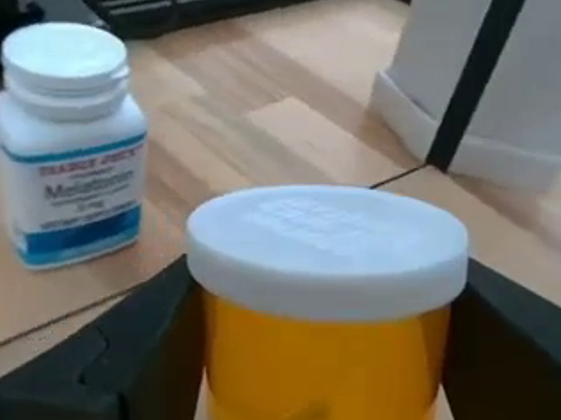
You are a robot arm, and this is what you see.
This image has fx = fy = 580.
Tell me how far into the scene the orange medicine bottle at (322, 344) sits, measured from the camera. Approx. 3.2 inches.
Estimate the distance that separates the cap at (327, 256) and the orange medicine bottle at (322, 344). Approx. 0.5 inches.
What's the depth to the spot at (169, 346)? Approx. 3.1 inches.
Check if the blue label at (80, 238) is closer to camera than the spot at (235, 117). Yes or no? Yes.
Work out how far the cap at (327, 256) is from the camera's viewpoint. Approx. 3.3 inches.
how far away is the spot at (251, 358) from the blue label at (80, 238) Approx. 5.8 inches.
Who's farther from the camera here, the spot at (100, 357) or the spot at (382, 123)? The spot at (382, 123).
